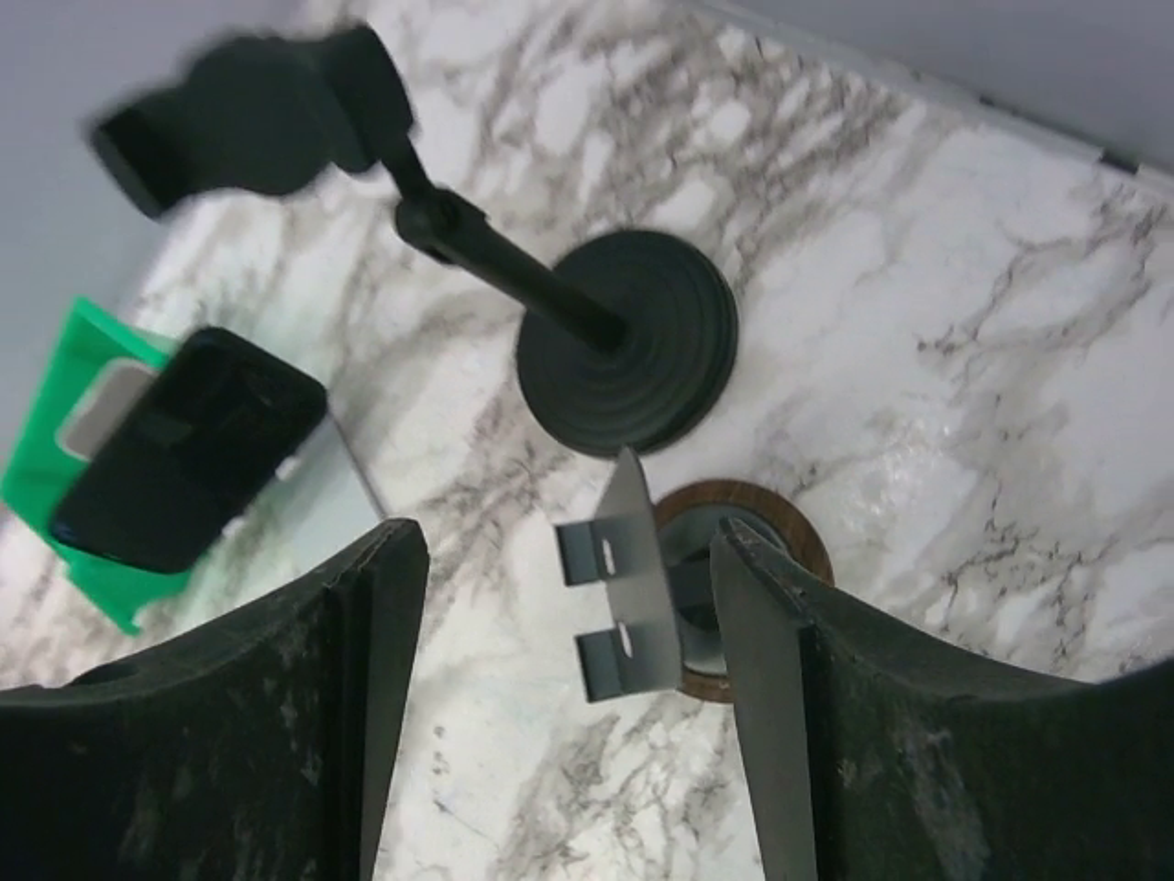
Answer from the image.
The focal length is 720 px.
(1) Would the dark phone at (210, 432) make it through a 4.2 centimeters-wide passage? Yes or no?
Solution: No
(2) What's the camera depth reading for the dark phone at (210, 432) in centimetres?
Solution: Around 35.1 centimeters
